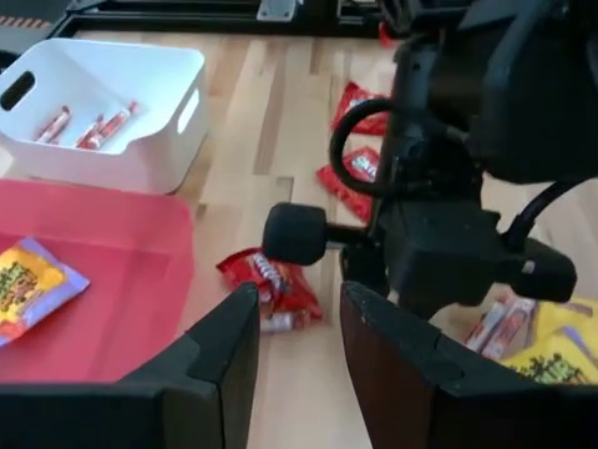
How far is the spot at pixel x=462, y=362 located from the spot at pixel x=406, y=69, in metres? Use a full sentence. A straight line from the spot at pixel x=462, y=362 to the spot at pixel x=406, y=69 would be 0.189 metres long.
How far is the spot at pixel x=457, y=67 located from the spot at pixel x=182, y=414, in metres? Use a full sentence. A straight line from the spot at pixel x=457, y=67 to the spot at pixel x=182, y=414 would be 0.195 metres long.
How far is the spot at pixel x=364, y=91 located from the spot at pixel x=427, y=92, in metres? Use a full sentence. A straight line from the spot at pixel x=364, y=91 to the spot at pixel x=427, y=92 would be 0.280 metres long.
